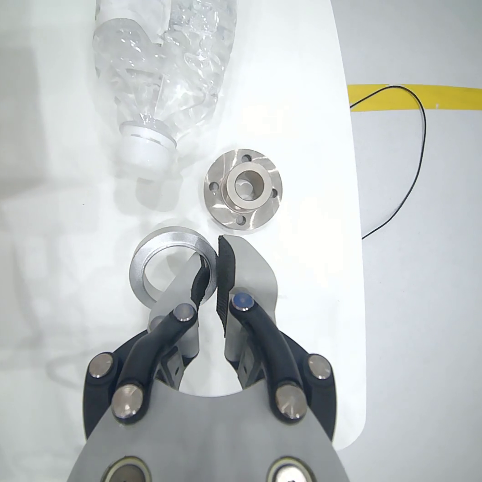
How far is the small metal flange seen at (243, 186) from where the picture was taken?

It's roughly 16.1 cm from the lens.

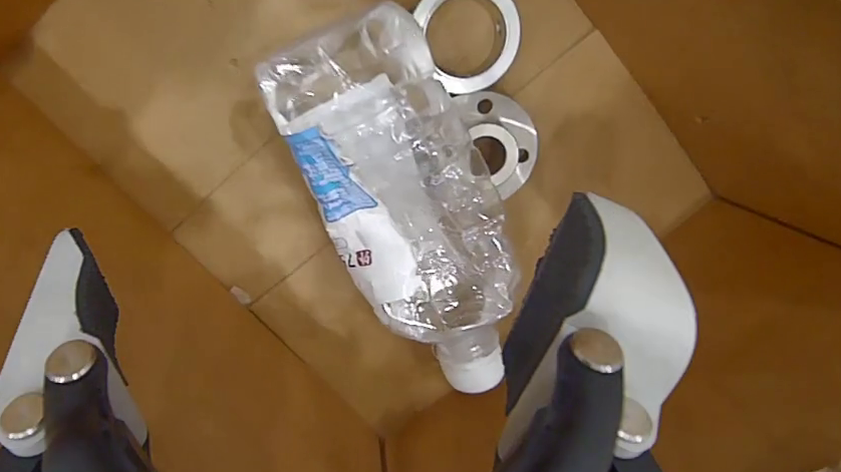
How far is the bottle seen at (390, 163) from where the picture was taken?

It's roughly 20.1 cm from the lens.

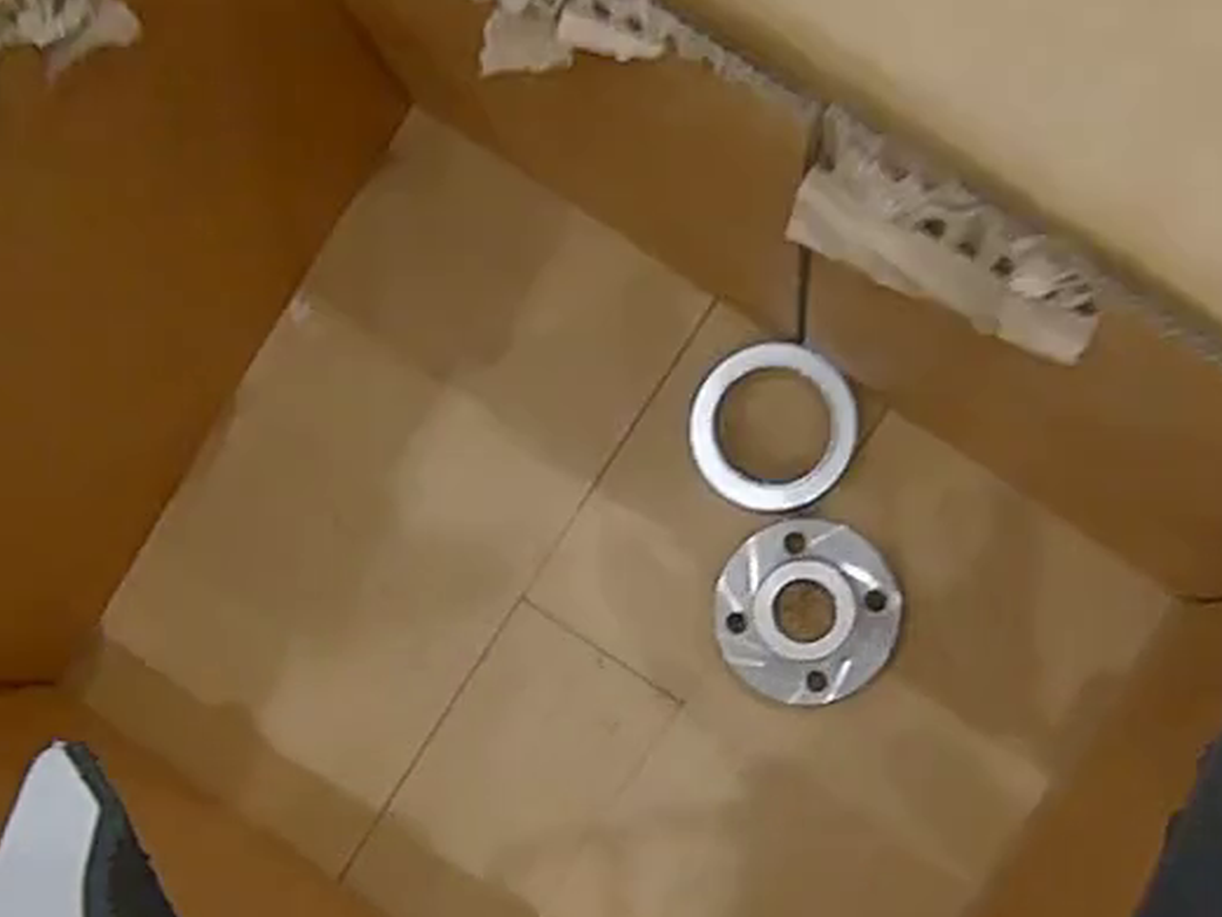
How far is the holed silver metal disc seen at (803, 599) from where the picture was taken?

It's roughly 34.9 cm from the lens.

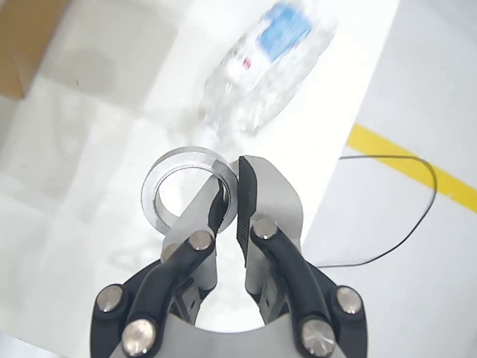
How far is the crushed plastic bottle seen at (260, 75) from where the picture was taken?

It's roughly 22.6 cm from the lens.

